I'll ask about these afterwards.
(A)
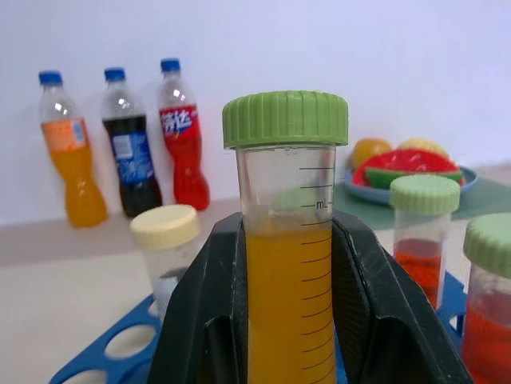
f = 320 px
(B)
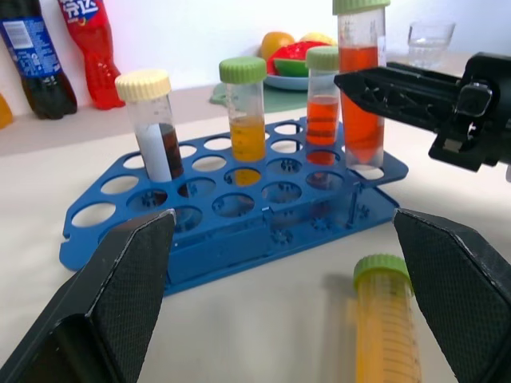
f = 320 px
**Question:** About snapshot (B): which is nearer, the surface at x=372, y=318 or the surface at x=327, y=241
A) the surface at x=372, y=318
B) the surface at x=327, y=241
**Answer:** A

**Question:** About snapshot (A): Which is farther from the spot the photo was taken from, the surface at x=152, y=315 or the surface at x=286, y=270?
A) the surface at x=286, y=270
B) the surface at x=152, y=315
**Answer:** B

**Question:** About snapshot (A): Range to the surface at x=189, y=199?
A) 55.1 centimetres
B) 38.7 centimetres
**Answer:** A

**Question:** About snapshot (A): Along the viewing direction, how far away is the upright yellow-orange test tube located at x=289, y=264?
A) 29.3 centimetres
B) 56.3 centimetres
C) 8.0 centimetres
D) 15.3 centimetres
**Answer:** C

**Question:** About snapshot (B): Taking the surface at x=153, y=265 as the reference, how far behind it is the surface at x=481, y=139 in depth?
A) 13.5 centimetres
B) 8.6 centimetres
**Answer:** B

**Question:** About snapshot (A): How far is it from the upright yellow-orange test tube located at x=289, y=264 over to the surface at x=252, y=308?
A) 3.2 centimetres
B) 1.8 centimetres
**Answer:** B

